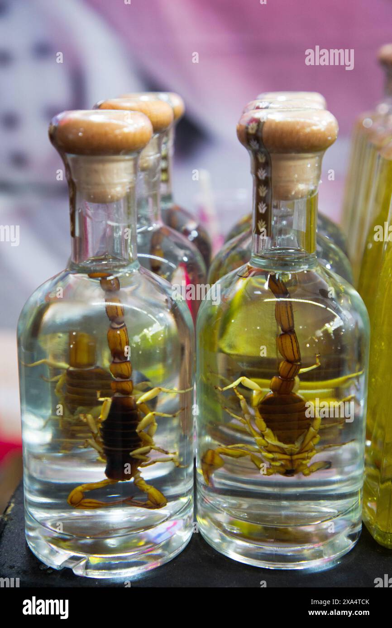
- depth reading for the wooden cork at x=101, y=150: 15.4 inches
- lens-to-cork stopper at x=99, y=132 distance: 15.3 inches
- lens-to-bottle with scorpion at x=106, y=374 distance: 16.4 inches
